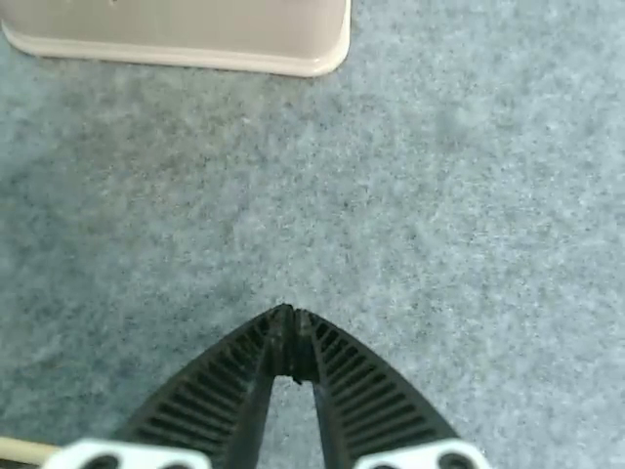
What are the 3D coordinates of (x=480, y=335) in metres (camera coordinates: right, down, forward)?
(0.055, 0.035, 0.155)

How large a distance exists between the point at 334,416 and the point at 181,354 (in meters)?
0.077

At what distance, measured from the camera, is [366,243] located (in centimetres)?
16.3

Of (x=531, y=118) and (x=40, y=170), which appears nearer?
(x=40, y=170)

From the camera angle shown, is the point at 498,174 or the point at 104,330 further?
the point at 498,174

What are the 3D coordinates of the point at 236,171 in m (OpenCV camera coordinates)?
(-0.033, -0.025, 0.169)

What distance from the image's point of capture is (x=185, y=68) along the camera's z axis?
0.182m

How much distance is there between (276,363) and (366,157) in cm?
9.3

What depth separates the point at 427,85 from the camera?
7.36 inches

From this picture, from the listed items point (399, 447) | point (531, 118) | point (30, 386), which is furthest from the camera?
point (531, 118)

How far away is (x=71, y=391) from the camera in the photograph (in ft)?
0.460

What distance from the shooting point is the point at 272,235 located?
0.161 metres

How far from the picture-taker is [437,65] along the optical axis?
0.625 ft

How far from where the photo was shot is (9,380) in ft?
0.458

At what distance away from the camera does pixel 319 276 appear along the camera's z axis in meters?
0.158

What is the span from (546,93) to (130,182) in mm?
174

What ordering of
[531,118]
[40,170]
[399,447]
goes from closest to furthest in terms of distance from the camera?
[399,447] → [40,170] → [531,118]

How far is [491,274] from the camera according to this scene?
0.162 m

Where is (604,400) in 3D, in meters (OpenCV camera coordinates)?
(0.096, 0.056, 0.151)

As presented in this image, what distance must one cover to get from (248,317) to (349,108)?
9.3 cm

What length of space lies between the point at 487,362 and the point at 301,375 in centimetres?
7.3

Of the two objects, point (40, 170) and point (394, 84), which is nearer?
point (40, 170)

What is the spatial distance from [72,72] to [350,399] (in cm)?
16.9
